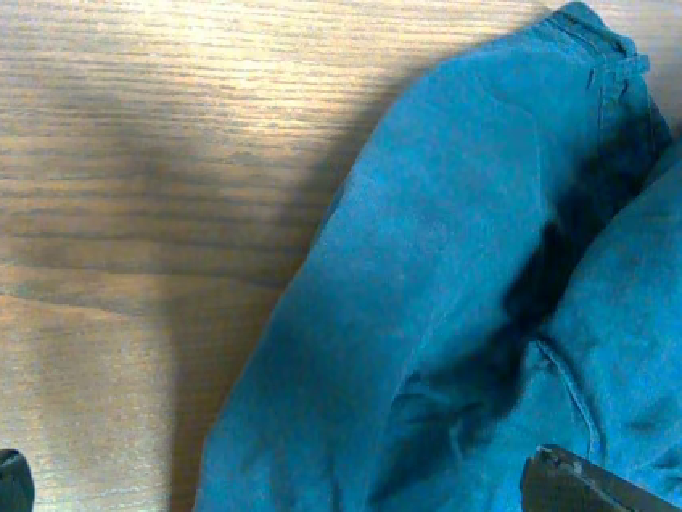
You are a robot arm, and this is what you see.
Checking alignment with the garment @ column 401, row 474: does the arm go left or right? Right
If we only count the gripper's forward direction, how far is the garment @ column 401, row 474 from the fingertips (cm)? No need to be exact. Around 5 cm
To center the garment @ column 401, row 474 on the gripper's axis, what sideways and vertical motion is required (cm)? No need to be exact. Right: 4 cm / down: 5 cm
